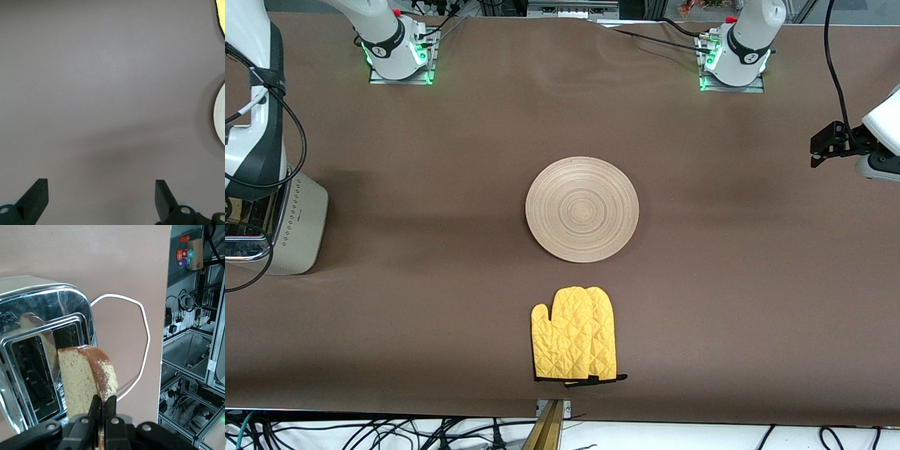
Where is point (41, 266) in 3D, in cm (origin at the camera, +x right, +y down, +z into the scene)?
(-14.4, -14.4, 39.2)

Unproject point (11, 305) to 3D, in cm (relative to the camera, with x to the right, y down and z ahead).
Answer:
(-11.3, -3.6, 21.8)

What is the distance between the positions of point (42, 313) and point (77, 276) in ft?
0.77

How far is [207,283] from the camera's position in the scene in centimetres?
202.7

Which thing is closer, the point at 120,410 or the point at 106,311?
the point at 106,311

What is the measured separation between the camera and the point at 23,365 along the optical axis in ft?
0.86

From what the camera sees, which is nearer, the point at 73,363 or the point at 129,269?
the point at 73,363

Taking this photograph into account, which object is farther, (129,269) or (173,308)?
(173,308)

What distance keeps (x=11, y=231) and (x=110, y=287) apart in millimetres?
249

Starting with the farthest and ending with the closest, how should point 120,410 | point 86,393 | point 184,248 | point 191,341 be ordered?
point 191,341, point 184,248, point 120,410, point 86,393

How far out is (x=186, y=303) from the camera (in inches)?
74.83

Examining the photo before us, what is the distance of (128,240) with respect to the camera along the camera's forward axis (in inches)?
19.80

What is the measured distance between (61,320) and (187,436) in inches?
71.52

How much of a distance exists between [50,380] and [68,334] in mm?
72

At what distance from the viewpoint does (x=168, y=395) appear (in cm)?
228.9

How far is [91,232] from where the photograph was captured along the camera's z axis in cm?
43.5

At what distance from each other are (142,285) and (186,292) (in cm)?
143.3

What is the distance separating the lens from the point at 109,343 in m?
0.57

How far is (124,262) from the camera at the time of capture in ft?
1.70

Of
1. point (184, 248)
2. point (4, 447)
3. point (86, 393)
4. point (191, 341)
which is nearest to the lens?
point (4, 447)

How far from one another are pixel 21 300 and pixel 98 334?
0.33 meters

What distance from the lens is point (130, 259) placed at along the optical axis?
52.6 cm

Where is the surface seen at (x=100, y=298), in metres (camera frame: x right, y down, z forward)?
(-0.031, -0.103, 0.501)
